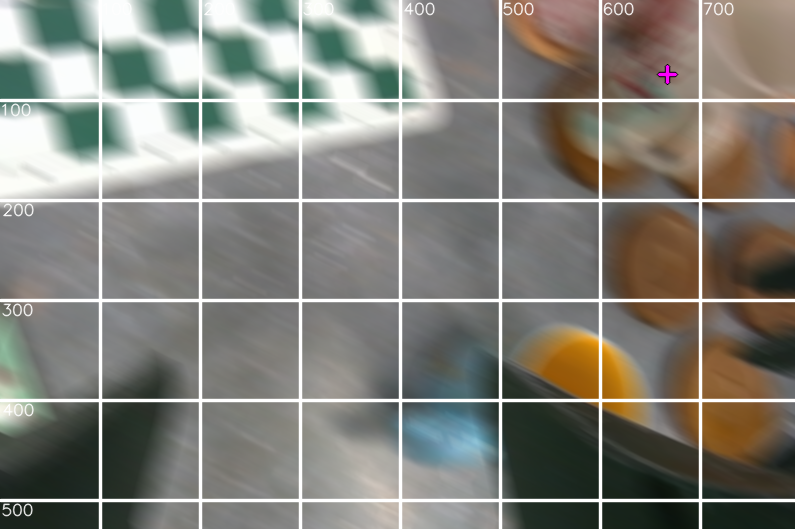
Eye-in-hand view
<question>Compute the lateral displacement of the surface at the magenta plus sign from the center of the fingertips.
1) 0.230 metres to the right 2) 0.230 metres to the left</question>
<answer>1</answer>
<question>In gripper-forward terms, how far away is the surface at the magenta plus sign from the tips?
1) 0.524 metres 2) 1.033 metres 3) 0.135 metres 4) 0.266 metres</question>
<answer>4</answer>
